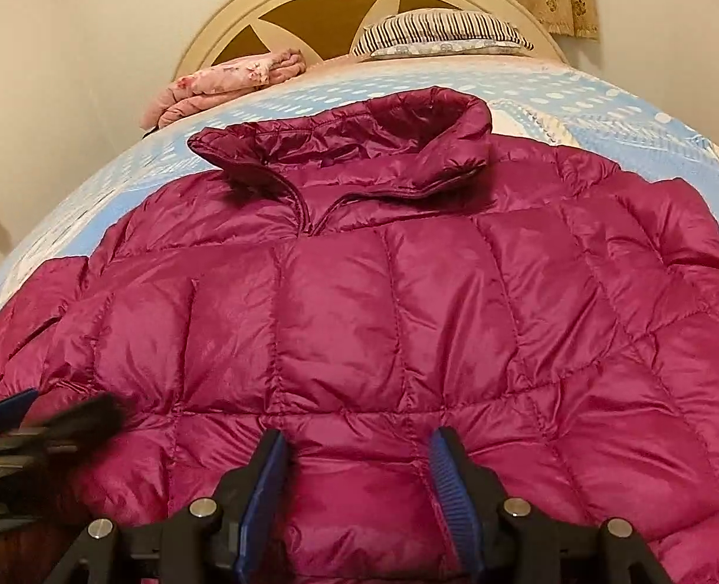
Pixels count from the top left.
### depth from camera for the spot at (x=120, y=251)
The depth is 22.2 centimeters.

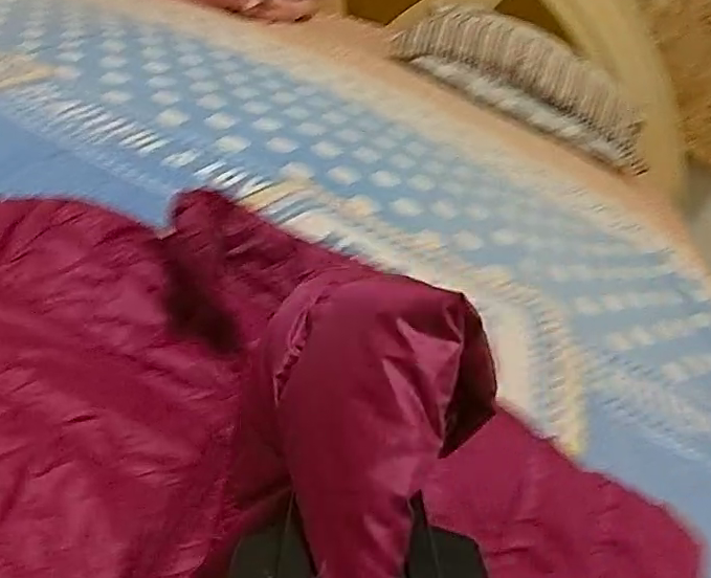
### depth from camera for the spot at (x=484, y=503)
The depth is 31.3 centimeters.

